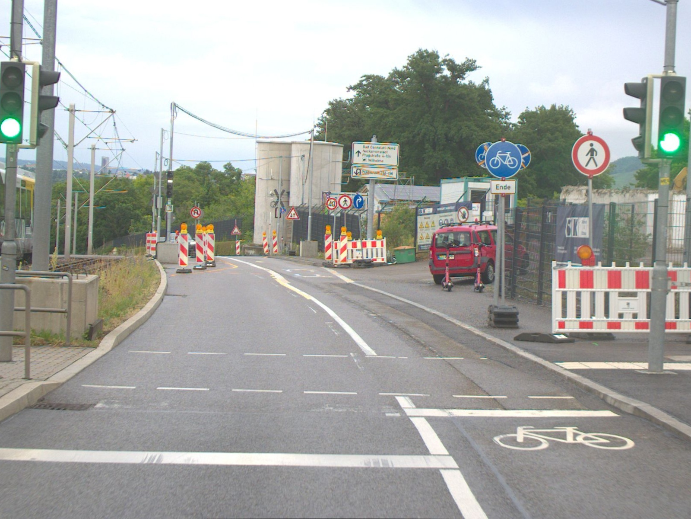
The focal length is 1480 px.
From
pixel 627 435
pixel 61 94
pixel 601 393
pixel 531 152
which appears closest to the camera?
pixel 627 435

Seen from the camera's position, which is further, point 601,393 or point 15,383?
point 601,393

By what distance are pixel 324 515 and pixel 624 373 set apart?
8.45 meters

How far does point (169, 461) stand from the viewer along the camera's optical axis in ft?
31.6

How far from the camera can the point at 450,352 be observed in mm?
19123

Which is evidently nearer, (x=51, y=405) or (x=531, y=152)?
(x=51, y=405)

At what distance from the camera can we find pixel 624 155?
21.5m

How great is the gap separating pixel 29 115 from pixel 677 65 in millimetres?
6837

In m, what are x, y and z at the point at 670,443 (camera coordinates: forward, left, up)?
(10.75, -2.35, -1.32)

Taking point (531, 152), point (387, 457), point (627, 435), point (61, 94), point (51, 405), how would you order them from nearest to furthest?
1. point (387, 457)
2. point (627, 435)
3. point (51, 405)
4. point (61, 94)
5. point (531, 152)

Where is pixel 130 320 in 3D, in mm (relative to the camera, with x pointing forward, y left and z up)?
(22582, 3284, -925)

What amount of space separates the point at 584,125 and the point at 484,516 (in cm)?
1393

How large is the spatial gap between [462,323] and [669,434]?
13498 mm

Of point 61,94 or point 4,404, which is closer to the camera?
point 4,404

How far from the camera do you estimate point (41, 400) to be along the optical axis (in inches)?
490

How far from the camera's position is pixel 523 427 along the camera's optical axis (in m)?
11.7

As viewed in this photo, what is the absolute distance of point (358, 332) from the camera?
22112 mm

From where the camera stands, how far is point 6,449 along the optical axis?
10.0m

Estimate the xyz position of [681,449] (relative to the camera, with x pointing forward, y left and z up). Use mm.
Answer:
(10518, -2377, -1333)

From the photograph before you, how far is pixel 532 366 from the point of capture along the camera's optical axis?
1708 centimetres

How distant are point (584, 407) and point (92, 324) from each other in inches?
303

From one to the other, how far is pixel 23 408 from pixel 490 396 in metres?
4.66

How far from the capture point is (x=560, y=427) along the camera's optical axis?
1171 centimetres
